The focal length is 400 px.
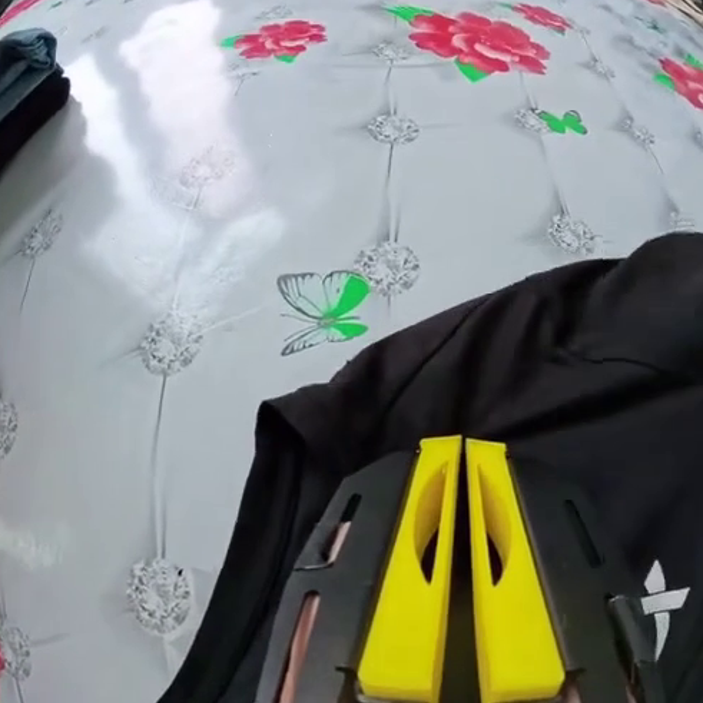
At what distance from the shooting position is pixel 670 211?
247 millimetres

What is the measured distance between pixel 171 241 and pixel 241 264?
1.96 inches

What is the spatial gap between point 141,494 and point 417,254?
0.18 metres

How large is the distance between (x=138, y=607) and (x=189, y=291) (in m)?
0.15

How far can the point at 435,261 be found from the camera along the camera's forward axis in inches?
8.51

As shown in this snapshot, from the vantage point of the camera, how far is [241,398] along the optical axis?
18.8 centimetres

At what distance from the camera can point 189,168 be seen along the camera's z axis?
252 mm

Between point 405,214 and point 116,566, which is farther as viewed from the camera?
point 405,214

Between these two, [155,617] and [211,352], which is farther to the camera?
[211,352]

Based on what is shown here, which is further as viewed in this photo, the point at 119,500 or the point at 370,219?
the point at 370,219

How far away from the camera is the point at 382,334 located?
198mm

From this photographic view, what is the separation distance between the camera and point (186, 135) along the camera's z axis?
26.7 cm

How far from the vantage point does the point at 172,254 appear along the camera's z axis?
0.22m

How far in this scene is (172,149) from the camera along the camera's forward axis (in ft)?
0.86

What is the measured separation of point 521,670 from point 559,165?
0.31 meters

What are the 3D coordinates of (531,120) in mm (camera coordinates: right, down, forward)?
(126, -189, 277)

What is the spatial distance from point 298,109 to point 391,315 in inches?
7.17

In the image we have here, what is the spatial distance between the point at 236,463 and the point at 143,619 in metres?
0.09

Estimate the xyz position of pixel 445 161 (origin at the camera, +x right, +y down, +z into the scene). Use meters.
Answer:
(0.054, -0.126, 0.250)

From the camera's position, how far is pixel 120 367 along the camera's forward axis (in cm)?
19.8

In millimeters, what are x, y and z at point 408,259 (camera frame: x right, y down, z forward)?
(29, -49, 216)
